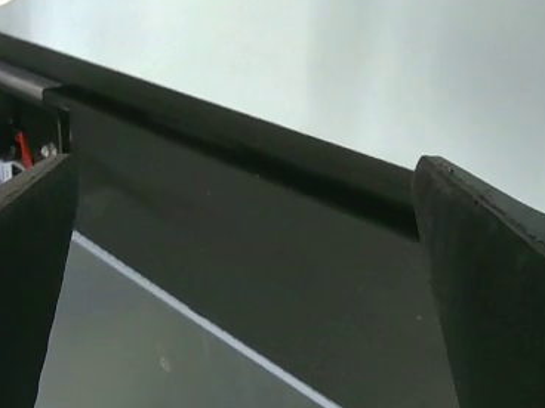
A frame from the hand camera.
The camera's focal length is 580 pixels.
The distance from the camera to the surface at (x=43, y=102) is 48.3 cm.
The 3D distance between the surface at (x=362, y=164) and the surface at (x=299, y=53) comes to 7.2 cm.
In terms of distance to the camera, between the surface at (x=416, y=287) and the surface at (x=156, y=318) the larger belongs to the surface at (x=156, y=318).
